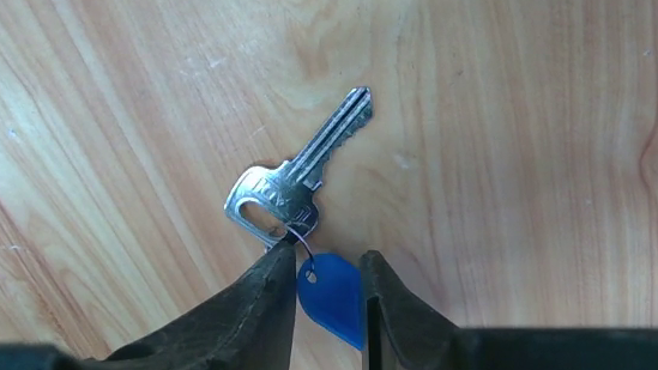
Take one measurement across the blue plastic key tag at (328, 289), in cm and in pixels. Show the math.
Actual span ≈ 2.3 cm
Opposite edges: (327, 253), (331, 331)
Apparent span = √((331 − 327)² + (331 − 253)²) = 78 px
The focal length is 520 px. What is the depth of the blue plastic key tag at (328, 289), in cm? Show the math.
Depth = focal length × actual span / apparent span = 520 × 2.3 / 78 = 15.3 cm
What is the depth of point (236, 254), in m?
0.156
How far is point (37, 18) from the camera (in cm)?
12.4
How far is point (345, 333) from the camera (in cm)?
15.2
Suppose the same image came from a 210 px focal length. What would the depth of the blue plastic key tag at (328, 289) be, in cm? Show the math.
Depth = focal length × actual span / apparent span = 210 × 2.3 / 78 = 6.2 cm
